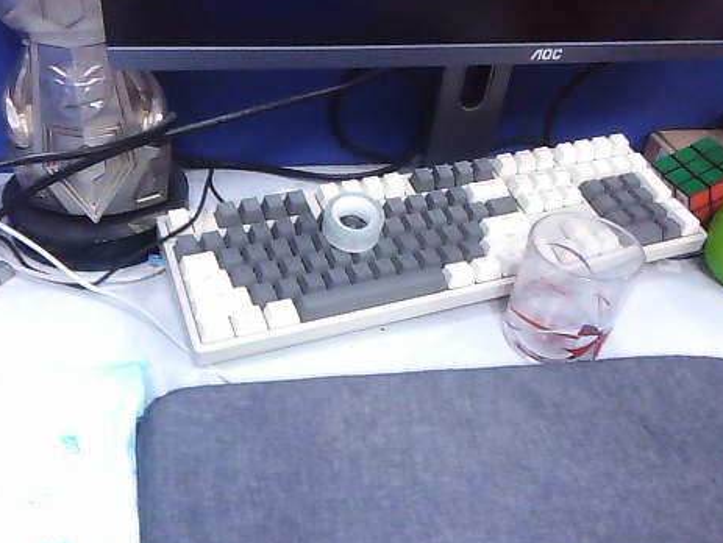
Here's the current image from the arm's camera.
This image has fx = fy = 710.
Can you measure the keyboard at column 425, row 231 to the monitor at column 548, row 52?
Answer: ~15.8 cm
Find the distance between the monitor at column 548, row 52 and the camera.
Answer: ~52.8 cm
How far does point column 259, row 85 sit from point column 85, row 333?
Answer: ~27.8 cm
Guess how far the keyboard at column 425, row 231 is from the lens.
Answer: ~56.4 cm
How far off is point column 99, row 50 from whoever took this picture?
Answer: ~49.2 cm
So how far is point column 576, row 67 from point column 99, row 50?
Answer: ~43.8 cm
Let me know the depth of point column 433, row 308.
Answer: ~53.8 cm
